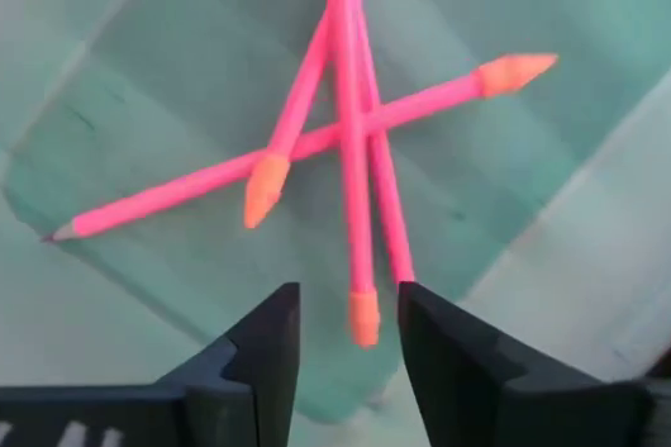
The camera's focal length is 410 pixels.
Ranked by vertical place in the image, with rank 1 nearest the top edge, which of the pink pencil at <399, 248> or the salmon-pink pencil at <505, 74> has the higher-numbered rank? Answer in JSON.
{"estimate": "the pink pencil"}

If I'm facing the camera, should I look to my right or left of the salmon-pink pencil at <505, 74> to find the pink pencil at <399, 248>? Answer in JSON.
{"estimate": "right"}

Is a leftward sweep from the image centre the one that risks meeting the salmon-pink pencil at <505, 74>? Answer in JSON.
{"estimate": "no"}

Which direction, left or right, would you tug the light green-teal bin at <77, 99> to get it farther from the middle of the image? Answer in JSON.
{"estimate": "left"}

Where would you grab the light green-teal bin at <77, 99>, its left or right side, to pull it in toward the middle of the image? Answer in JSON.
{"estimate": "right"}

